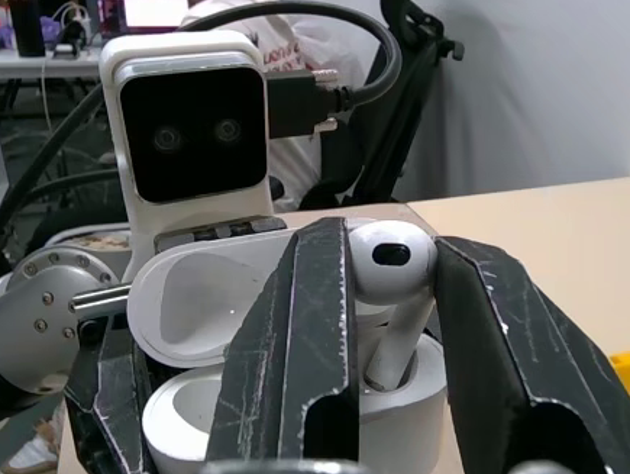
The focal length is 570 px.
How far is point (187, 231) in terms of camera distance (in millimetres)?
170

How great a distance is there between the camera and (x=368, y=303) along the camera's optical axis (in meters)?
0.096

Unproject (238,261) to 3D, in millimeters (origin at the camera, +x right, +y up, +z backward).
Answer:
(-19, -6, -147)

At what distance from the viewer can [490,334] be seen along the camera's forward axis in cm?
6.8

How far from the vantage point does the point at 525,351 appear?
0.064m

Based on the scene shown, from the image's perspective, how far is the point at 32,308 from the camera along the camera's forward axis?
0.799 ft

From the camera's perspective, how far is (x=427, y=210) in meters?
0.699

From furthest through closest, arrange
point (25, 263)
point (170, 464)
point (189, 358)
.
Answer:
point (25, 263), point (189, 358), point (170, 464)

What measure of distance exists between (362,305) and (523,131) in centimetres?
106.5

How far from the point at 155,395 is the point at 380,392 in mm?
43

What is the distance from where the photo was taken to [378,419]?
0.354 ft

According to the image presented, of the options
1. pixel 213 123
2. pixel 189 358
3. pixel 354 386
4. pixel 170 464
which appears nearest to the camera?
pixel 354 386

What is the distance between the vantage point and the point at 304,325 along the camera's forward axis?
67 mm

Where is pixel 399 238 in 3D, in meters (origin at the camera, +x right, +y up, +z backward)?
(0.014, 0.000, -0.096)

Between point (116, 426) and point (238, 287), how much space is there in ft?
0.138

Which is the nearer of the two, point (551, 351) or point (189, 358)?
point (551, 351)

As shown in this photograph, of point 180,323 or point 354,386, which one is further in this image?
point 180,323

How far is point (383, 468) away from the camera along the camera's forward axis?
4.41 inches

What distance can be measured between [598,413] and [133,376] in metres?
0.101

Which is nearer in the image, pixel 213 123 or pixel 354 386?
pixel 354 386

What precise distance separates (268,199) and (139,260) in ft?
0.141

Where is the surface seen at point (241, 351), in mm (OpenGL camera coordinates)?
(-8, -13, -67)
